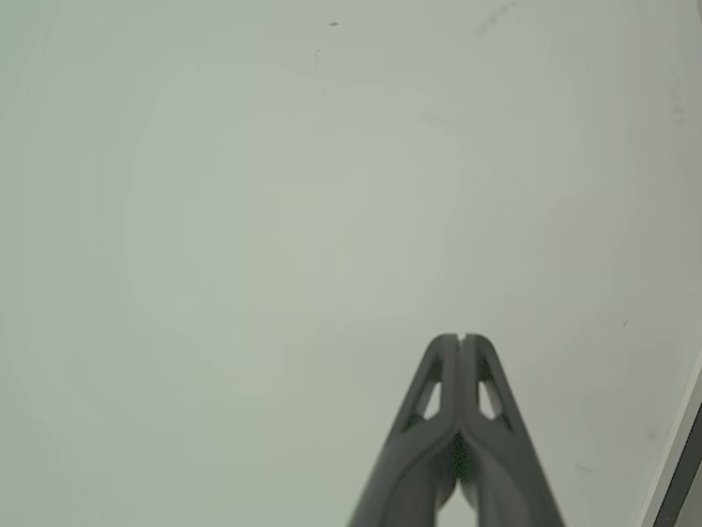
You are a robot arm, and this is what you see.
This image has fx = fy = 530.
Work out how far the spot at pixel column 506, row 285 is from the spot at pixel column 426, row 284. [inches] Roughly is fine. About 4 inches.
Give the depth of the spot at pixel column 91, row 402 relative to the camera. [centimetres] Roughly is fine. About 82 centimetres.
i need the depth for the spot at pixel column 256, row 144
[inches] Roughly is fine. About 25 inches.
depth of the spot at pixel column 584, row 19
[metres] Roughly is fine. About 0.54 metres.
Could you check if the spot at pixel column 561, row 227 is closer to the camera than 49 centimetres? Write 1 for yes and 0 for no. 0
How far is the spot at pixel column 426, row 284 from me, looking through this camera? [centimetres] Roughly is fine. About 69 centimetres.
